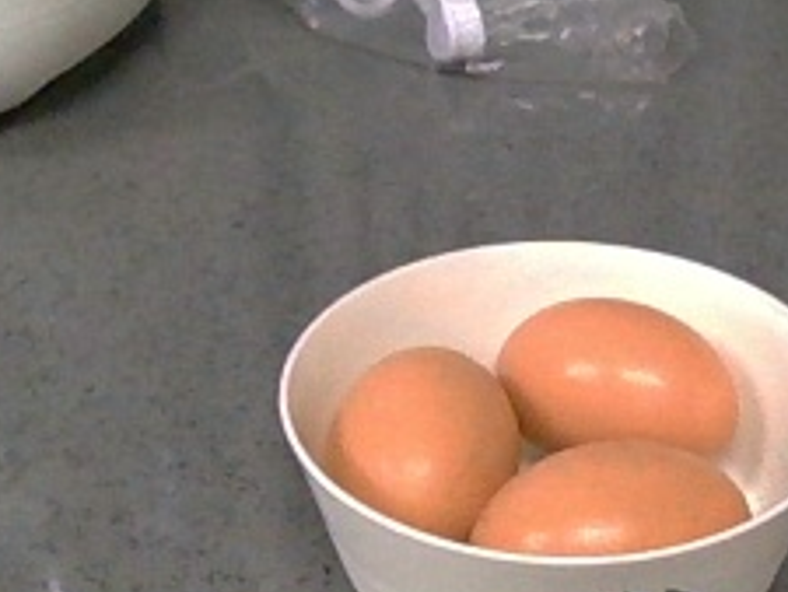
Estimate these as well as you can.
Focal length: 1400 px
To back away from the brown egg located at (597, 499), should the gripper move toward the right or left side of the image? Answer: left
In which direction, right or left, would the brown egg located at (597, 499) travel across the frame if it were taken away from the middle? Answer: right
